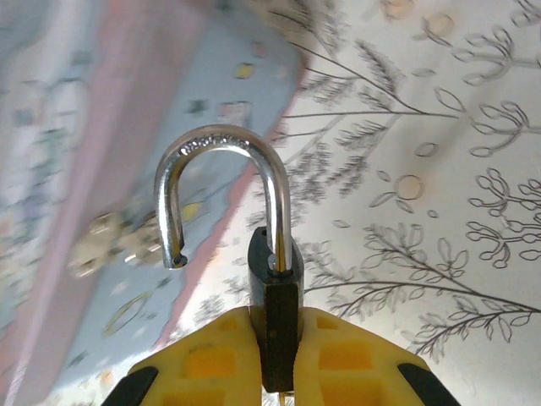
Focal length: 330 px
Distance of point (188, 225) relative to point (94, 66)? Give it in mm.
68 mm
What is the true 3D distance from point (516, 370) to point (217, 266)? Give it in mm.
119 mm
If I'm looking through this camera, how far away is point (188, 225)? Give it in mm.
134 mm
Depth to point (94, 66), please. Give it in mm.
86 mm
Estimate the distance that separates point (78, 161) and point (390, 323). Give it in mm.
113 mm
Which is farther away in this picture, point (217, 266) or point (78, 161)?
point (217, 266)
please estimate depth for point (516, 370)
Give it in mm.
98 mm
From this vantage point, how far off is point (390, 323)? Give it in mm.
117 mm
